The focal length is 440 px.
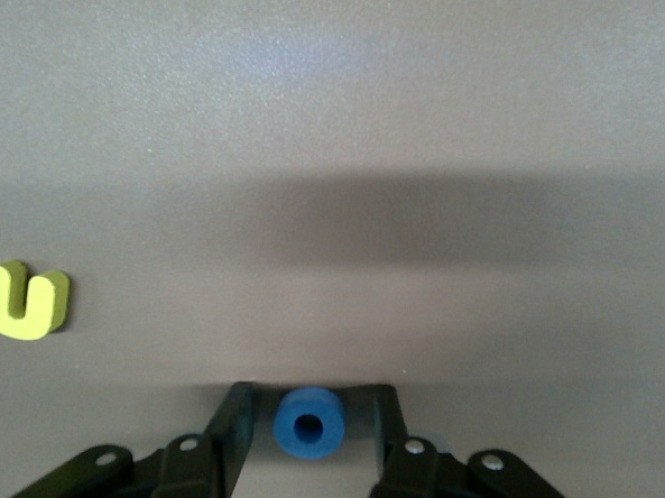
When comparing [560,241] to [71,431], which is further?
[71,431]

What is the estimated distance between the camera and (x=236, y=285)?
0.146 metres

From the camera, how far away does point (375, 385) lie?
0.503ft

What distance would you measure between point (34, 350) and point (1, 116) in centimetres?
7.9

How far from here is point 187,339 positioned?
0.152 m

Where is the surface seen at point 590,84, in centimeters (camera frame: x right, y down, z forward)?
(7.8, -4.9, 12.8)

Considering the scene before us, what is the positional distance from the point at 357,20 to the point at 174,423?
15.0cm

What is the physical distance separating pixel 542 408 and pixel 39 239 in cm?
18.3

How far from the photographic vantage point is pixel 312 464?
162 millimetres

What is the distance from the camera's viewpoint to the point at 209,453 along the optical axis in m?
0.114

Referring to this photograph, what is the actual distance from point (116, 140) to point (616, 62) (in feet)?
0.505

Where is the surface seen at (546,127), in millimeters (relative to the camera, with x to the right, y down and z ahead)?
(66, -37, 131)

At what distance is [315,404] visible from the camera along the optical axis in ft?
0.486

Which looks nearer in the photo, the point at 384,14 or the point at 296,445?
the point at 384,14

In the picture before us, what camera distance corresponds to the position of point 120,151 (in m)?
0.137

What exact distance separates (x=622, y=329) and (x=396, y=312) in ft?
0.257

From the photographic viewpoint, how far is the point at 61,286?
14.4cm

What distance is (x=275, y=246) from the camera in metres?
0.143

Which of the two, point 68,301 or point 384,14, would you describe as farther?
point 68,301

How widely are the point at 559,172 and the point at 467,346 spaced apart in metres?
0.064

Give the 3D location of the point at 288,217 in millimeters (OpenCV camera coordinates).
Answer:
(-14, -10, 140)
